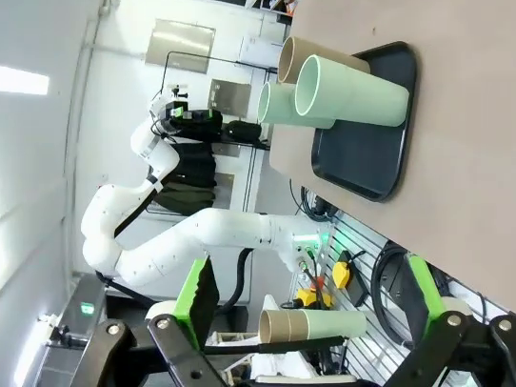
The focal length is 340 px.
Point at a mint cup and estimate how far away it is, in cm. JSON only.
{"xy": [332, 91], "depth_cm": 44.1}
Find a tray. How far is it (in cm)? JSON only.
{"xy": [360, 157], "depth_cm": 62.2}
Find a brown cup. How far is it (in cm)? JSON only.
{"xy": [296, 49], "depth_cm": 55.4}
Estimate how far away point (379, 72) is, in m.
0.588
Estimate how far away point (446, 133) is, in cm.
42.3
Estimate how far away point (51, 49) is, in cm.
259.2
